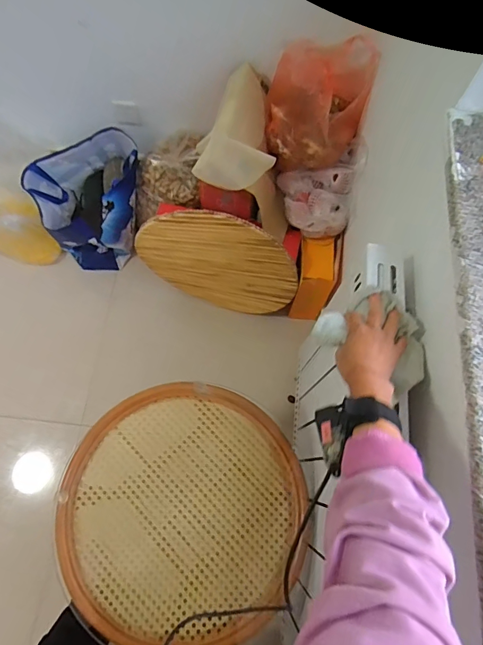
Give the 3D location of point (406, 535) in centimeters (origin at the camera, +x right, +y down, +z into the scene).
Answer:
(12.4, 16.0, 31.0)

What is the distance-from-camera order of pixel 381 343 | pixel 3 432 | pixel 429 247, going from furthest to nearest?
pixel 3 432 → pixel 429 247 → pixel 381 343

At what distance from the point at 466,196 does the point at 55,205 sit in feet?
4.02

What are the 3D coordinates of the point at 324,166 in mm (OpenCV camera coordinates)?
(232, -437, 1157)

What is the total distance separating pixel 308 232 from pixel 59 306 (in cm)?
93.4

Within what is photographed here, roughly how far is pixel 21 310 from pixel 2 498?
2.262 ft

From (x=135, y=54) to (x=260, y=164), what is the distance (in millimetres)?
1083

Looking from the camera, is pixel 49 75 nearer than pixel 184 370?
No

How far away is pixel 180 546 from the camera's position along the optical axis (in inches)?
29.66

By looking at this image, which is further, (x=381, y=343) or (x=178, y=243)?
(x=178, y=243)

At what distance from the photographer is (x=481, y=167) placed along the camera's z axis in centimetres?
56.2

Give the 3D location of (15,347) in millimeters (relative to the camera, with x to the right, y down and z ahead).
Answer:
(-831, 91, 1514)

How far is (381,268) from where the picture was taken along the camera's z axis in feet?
2.11

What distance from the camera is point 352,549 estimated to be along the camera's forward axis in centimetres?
31.2

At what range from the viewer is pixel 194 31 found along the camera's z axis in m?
1.70

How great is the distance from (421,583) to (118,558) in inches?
24.82

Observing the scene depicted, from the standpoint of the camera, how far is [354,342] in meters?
0.53

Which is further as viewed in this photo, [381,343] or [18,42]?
[18,42]

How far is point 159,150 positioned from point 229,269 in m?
0.47

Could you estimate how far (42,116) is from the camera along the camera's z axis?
5.700 feet

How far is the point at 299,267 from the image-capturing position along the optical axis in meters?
1.17

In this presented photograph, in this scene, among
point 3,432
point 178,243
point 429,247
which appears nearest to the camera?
point 429,247

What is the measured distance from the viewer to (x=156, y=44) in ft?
5.57
